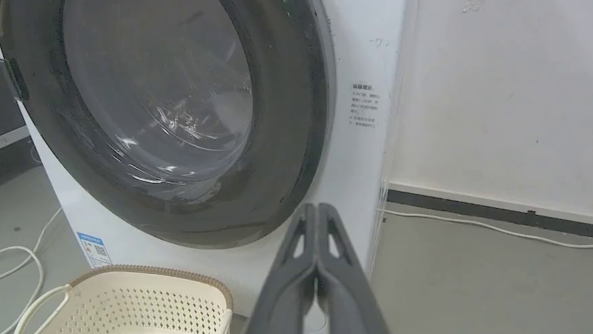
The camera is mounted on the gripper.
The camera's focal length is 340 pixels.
Q: the point at (539, 65) further from lens than the point at (204, 172)
Write 1 for yes and 0 for no.
A: 1
Q: depth from camera for the point at (240, 269)
I need it in cm. Answer in a sentence.
A: The camera sees the point at (240, 269) at a depth of 56.3 cm.
Q: Tell me if the point at (515, 62) is beyond 50 cm from the camera. Write 1 for yes and 0 for no.
A: 1
Q: From this vantage point, how far off is the point at (453, 262), in cm? Answer in a sentence.
A: From the lens, the point at (453, 262) is about 79.1 cm away.
